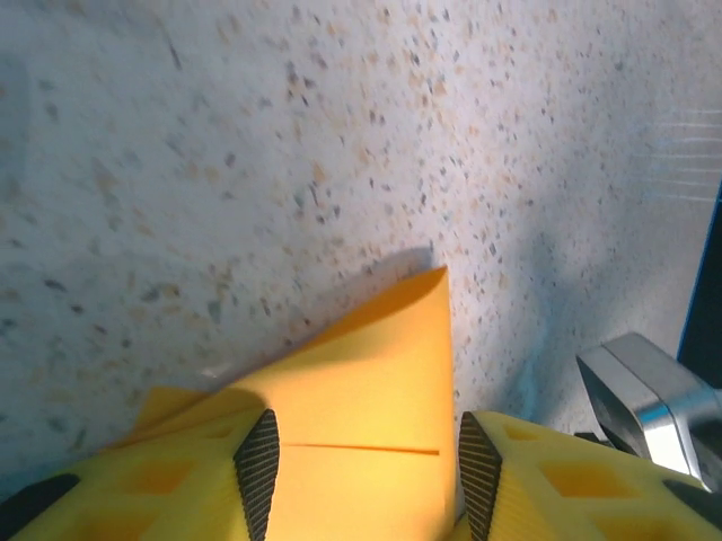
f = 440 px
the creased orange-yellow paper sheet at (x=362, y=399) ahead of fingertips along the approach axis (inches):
0.7
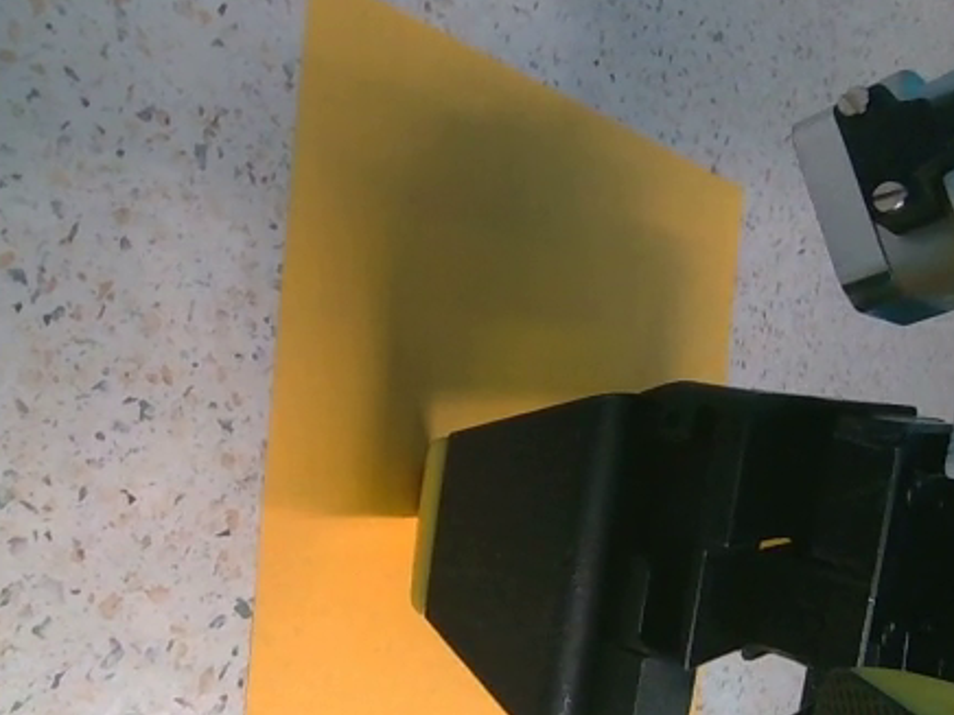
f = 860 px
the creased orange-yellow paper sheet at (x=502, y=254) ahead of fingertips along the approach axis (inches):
5.5
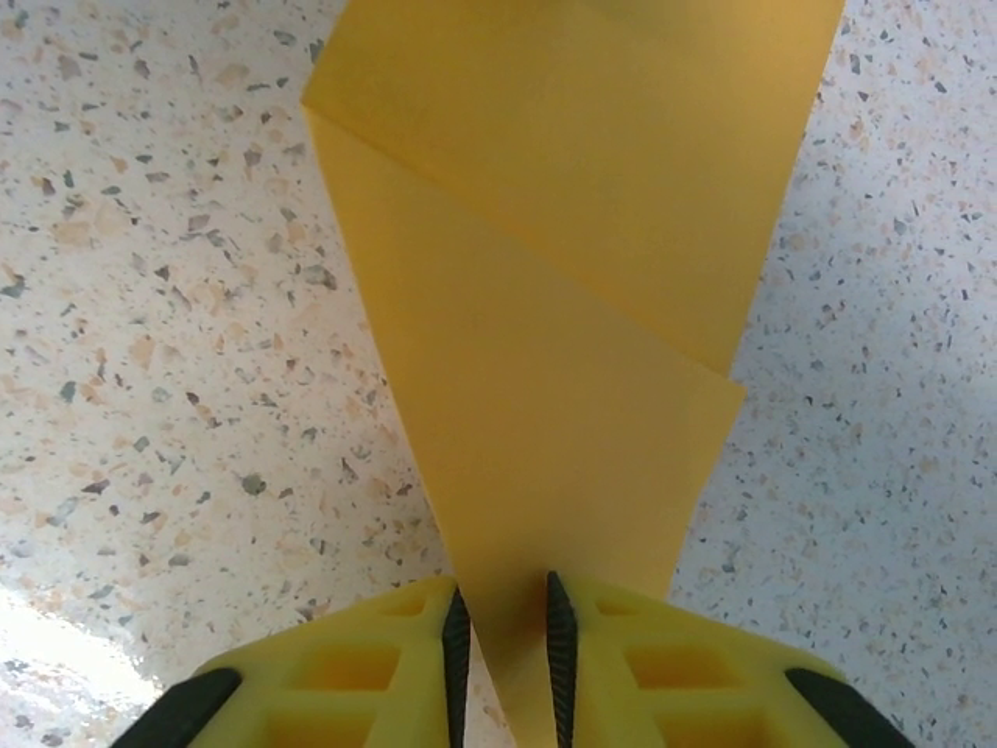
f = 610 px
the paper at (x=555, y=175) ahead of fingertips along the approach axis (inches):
2.0
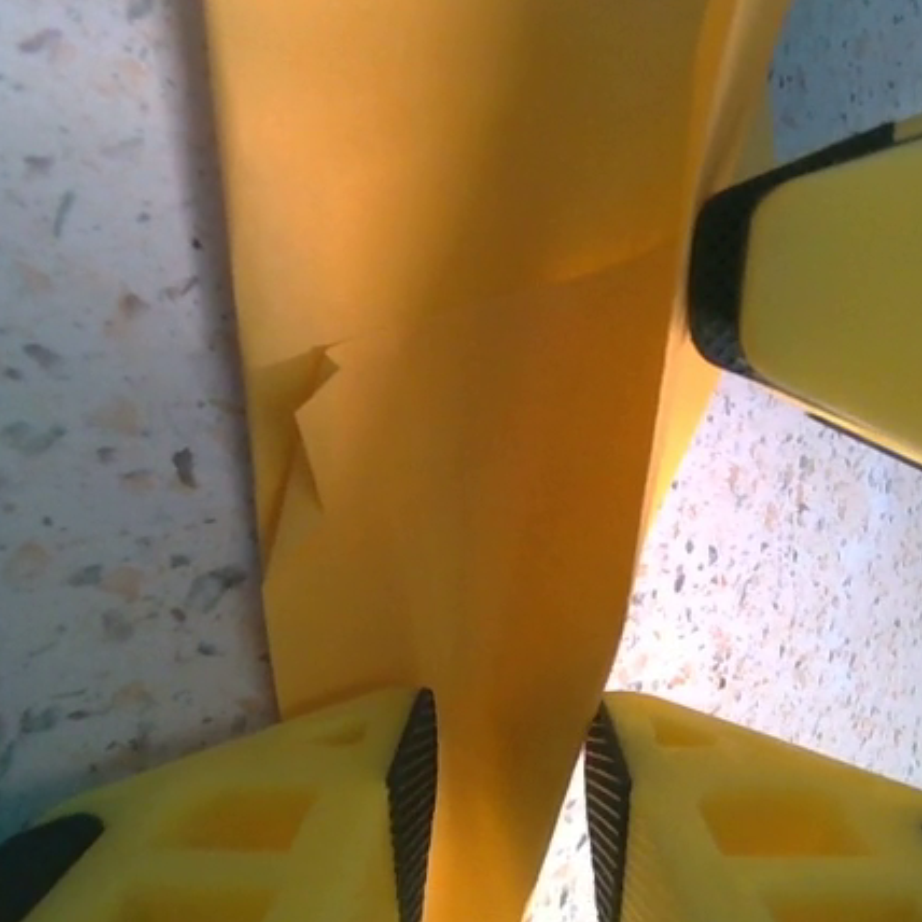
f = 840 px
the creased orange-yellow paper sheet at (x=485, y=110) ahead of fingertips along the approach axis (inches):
1.1
